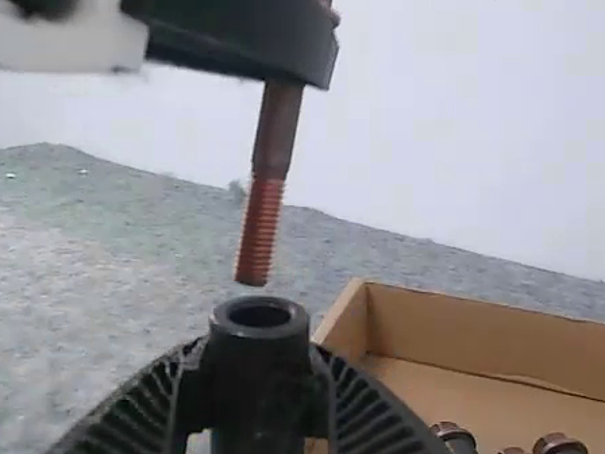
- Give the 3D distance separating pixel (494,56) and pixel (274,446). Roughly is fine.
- That's roughly 39 centimetres.
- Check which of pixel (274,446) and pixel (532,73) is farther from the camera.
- The farther one is pixel (532,73).
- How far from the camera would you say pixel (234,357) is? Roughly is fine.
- Maybe 11 centimetres.
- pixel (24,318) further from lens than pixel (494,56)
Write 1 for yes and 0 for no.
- 0
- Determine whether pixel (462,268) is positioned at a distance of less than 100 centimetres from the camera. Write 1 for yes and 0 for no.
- 1
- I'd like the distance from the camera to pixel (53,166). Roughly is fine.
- I'd estimate 65 centimetres.
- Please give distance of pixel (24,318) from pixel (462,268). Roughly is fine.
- Roughly 29 centimetres in a straight line.
